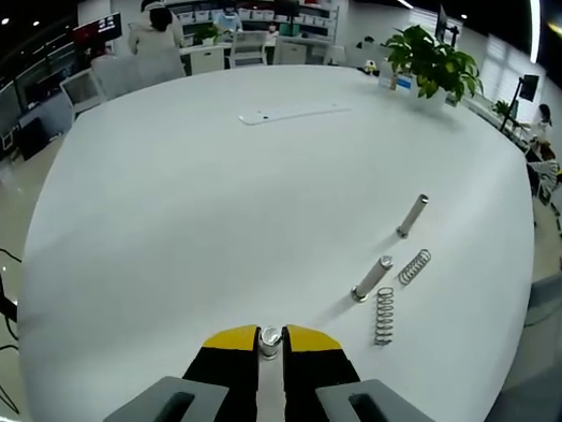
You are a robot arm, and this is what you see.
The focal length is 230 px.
The distance from the camera to pixel <165, 169> is 30.2 centimeters.
From where the picture was taken, pixel <216, 70> is about 232.6 centimeters away.
Pixel <262, 39> appears at a camera distance of 230.1 centimeters.
As far as I can tell, pixel <368, 97> is 66.2 centimeters from the camera.
